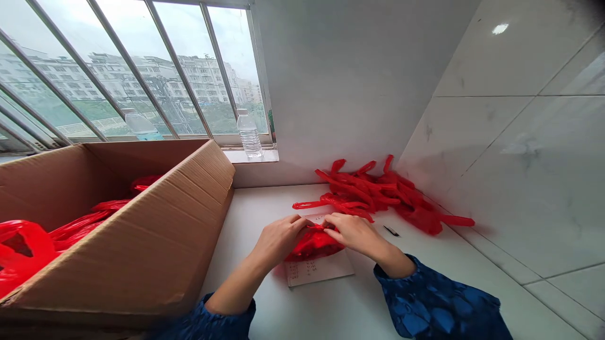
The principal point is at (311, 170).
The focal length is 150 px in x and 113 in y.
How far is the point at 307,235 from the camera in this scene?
33.7cm

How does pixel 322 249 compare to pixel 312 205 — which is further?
pixel 312 205

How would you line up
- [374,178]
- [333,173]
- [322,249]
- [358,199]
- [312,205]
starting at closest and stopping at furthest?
1. [322,249]
2. [312,205]
3. [358,199]
4. [333,173]
5. [374,178]

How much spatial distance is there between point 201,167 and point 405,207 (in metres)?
0.62

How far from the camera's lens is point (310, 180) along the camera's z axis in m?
0.66

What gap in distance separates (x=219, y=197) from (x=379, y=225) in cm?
46.9

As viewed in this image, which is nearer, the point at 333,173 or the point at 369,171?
the point at 333,173

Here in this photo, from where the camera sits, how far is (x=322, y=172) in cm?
57.6

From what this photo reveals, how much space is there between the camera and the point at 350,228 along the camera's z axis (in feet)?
0.91

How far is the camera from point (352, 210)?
0.44m

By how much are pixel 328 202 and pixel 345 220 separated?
18.8cm

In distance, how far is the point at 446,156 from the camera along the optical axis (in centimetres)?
47.0

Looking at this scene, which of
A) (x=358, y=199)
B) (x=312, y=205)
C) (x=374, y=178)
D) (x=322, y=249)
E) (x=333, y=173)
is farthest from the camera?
(x=374, y=178)

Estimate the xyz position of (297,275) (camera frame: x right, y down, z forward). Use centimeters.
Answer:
(-3.2, 30.9, 33.0)

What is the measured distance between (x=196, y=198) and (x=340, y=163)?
48.8 cm

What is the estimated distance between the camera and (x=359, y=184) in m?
0.52

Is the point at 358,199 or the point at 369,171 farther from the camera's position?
the point at 369,171

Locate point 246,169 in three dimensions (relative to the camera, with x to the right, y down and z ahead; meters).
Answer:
(-0.271, -0.004, 0.613)

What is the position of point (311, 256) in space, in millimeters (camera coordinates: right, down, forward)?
(-1, 278, 358)

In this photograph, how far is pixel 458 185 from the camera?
44.4cm

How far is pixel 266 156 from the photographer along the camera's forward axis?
0.63 meters

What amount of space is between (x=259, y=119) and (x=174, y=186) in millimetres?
559

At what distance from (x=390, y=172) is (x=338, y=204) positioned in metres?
0.31
